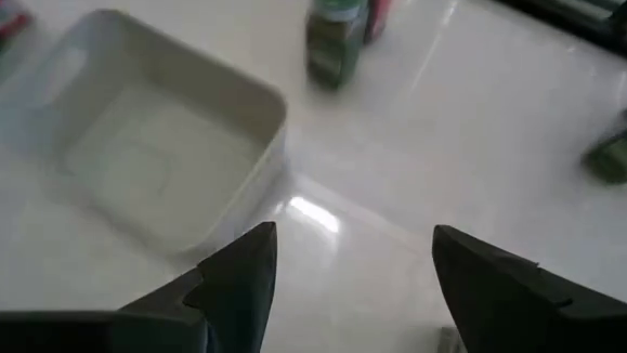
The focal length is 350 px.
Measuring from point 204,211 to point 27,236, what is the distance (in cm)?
15.4

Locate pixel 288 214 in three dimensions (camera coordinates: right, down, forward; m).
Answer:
(-0.022, 0.035, 0.321)

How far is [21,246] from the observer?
31.2 cm

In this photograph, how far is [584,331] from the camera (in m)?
0.05

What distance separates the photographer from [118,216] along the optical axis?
31.9 cm

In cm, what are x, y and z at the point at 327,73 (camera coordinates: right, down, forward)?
(1.4, -9.9, 33.8)

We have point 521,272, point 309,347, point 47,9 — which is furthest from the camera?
point 47,9

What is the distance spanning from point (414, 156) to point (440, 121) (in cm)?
5.0

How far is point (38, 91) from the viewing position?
0.960ft

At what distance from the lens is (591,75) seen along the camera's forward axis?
37.6 cm

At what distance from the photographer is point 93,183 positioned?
1.085 feet

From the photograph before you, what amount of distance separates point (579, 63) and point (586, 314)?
1.447ft

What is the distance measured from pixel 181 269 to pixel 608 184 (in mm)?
405

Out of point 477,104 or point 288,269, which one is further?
point 477,104

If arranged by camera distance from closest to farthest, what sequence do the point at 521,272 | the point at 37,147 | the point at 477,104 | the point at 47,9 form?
the point at 521,272, the point at 37,147, the point at 477,104, the point at 47,9

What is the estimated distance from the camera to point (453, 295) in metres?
0.09

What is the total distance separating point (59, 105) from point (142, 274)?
0.16 m

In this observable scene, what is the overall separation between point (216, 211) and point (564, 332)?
0.969ft

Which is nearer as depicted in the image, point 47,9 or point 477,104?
point 477,104

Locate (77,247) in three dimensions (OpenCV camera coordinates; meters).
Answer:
(-0.205, 0.062, 0.311)

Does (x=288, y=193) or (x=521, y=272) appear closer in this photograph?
(x=521, y=272)

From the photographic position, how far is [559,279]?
68 mm

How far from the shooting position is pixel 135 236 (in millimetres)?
315
